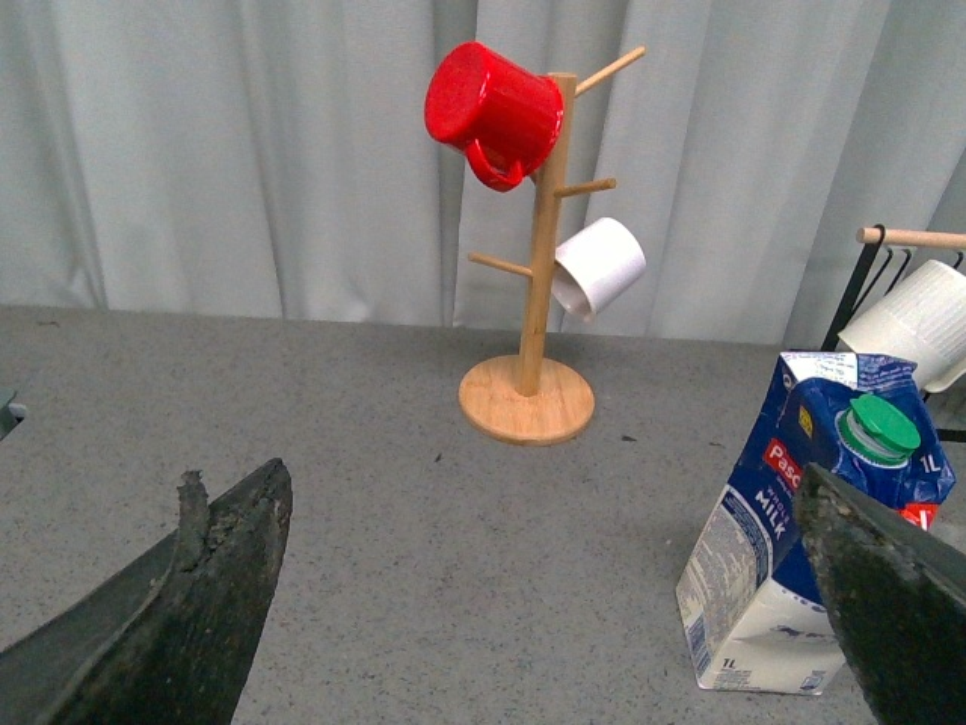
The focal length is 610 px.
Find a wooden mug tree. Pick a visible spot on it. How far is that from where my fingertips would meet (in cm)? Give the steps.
Where the fingertips would meet: pixel (542, 480), depth ≈ 10.2 cm
Wooden mug tree: pixel (524, 399), depth ≈ 56.4 cm
Forward = object depth − fingertip depth = 56.4 − 10.2 = 46.2 cm
Right of the fingertips ≈ 3.0 cm
Down from the fingertips ≈ 0.8 cm
Straight-line distance = √(forward² + right² + down²) = √(46.2² + 3.0² + 0.8²) = 46.3 cm
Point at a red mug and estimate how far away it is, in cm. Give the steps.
Location: (498, 112)
Edges: (429, 87), (552, 148)
Size in pixels = √((552 − 429)² + (148 − 87)²) = 137 px
Actual size ≈ 9.2 cm
Depth = focal length × actual size ÷ size in pixels = 610 × 9.2 ÷ 137 = 41.0 cm
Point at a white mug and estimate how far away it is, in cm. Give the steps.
Location: (916, 323)
Edges: (891, 293), (957, 377)
Size in pixels = √((957 − 891)² + (377 − 293)²) = 107 px
Actual size ≈ 9.5 cm
Depth = focal length × actual size ÷ size in pixels = 610 × 9.5 ÷ 107 = 54.2 cm
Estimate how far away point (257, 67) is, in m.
0.550
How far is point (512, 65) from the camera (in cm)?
38.7
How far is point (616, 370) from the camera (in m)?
0.638
